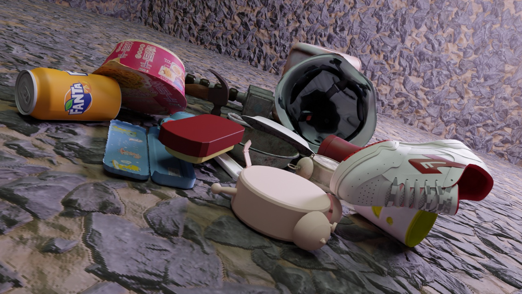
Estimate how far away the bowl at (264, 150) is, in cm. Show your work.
Opposite edges: (241, 140), (297, 158)
True size ≈ 11.7 cm
Size in the image = √((297 − 241)² + (158 − 140)²) = 59 px
Focal length ≈ 370 px
Depth = focal length × true size ÷ size in the image = 370 × 11.7 ÷ 59 = 73.4 cm
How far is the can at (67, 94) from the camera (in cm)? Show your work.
Opposite edges: (14, 92), (121, 95)
True size ≈ 17.3 cm
Size in the image = √((121 − 14)² + (95 − 92)²) = 107 px
Depth = focal length × true size ÷ size in the image = 370 × 17.3 ÷ 107 = 59.8 cm
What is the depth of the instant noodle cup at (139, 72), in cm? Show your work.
Opposite edges: (91, 73), (185, 73)
True size ≈ 18.0 cm
Size in the image = 185 − 91 = 94 px
Depth = focal length × true size ÷ size in the image = 370 × 18.0 ÷ 94 = 70.9 cm
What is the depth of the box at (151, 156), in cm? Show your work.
Opposite edges: (102, 159), (195, 177)
True size ≈ 14.8 cm
Size in the image = √((195 − 102)² + (177 − 159)²) = 95 px
Depth = focal length × true size ÷ size in the image = 370 × 14.8 ÷ 95 = 57.6 cm
